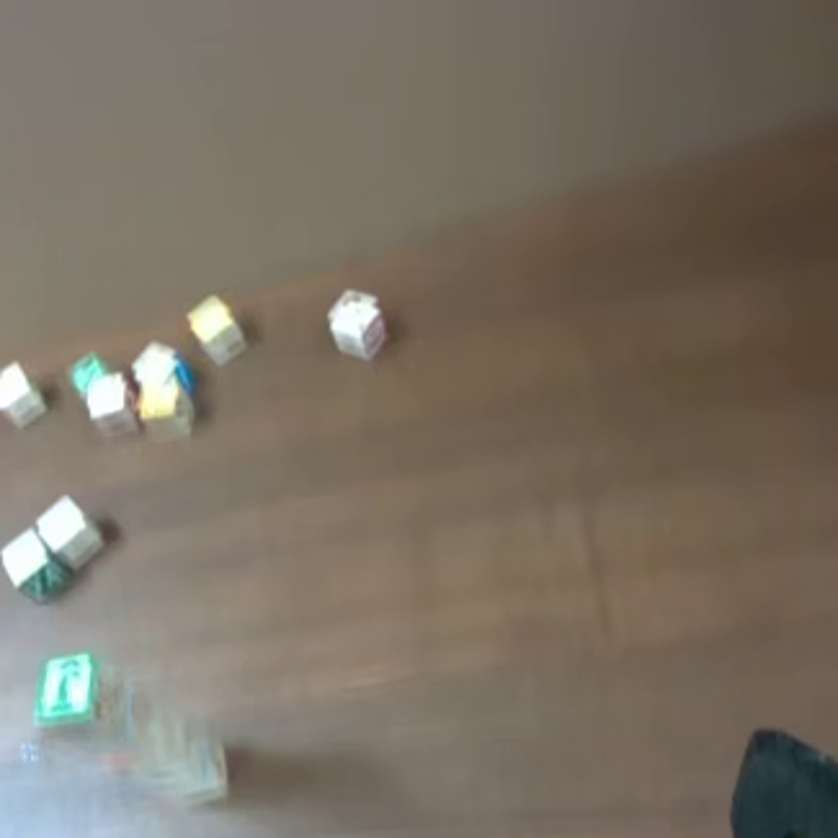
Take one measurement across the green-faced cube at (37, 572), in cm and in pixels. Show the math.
True span ≈ 4.9 cm
Edges: (12, 543), (56, 594)
Apparent span = √((56 - 12)² + (594 - 543)²) = 67 px
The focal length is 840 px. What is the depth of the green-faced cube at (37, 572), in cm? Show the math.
Depth = focal length · true span / apparent span = 840 · 4.9 / 67 = 61.4 cm
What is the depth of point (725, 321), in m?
0.573
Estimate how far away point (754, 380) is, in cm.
54.0
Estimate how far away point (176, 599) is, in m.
0.577
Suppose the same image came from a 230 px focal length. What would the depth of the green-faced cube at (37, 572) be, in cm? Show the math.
Depth = focal length · true span / apparent span = 230 · 4.9 / 67 = 16.8 cm
